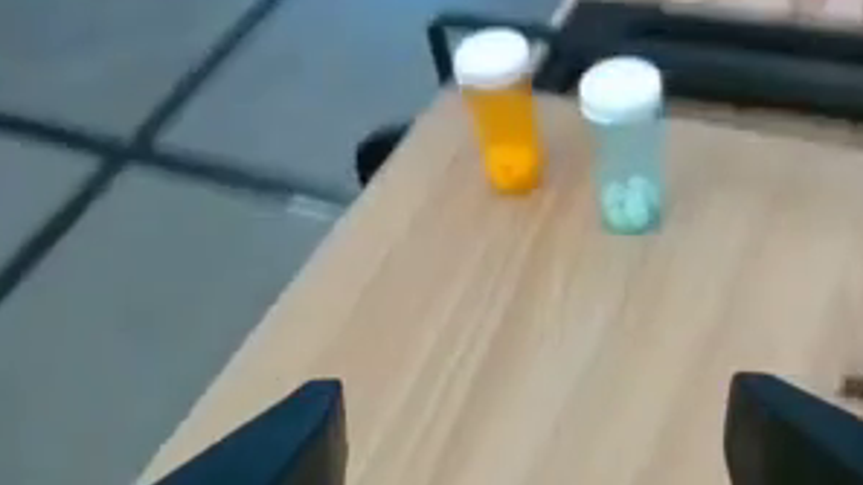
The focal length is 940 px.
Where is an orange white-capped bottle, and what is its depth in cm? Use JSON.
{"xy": [492, 53], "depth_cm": 33.1}
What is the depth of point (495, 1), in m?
2.237
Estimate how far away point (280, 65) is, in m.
2.241
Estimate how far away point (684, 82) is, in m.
0.601
